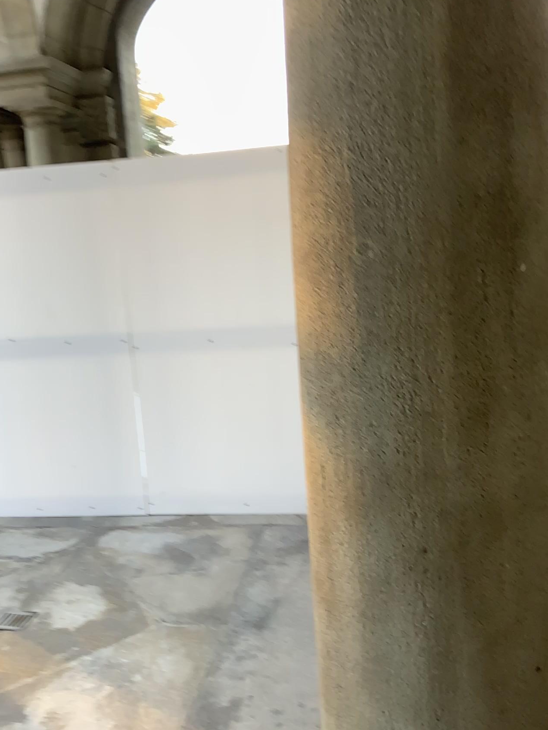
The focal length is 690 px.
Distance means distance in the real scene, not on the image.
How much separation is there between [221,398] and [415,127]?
127 inches

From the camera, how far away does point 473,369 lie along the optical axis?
0.92 metres

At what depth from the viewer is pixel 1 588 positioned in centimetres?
338

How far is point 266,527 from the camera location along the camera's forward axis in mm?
3932

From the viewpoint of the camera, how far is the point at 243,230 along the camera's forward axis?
3.80 meters

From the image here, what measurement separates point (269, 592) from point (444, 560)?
2.37m

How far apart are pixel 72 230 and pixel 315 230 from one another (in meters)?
3.28

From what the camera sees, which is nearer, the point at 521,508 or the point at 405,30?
the point at 405,30

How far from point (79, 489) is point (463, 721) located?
3556mm

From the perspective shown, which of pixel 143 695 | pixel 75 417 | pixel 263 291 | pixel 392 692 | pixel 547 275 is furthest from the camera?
pixel 75 417

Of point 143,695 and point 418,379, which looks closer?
point 418,379

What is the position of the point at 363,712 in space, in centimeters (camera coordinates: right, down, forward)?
(14, 53, 107)

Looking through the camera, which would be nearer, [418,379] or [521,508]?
[418,379]

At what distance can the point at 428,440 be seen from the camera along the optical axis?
3.06ft

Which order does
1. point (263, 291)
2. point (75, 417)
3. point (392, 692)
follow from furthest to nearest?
1. point (75, 417)
2. point (263, 291)
3. point (392, 692)

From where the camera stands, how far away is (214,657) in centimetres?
271

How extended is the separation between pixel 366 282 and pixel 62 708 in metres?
2.24

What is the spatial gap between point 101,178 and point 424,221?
332 cm

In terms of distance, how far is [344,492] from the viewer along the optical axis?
1015mm

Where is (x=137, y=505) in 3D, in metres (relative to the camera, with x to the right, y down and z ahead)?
(-0.83, 0.85, 4.20)

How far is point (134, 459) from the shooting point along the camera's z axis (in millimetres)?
4155

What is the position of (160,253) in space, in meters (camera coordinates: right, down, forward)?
(-0.65, -0.64, 3.89)

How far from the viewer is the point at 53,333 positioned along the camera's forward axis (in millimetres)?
4094
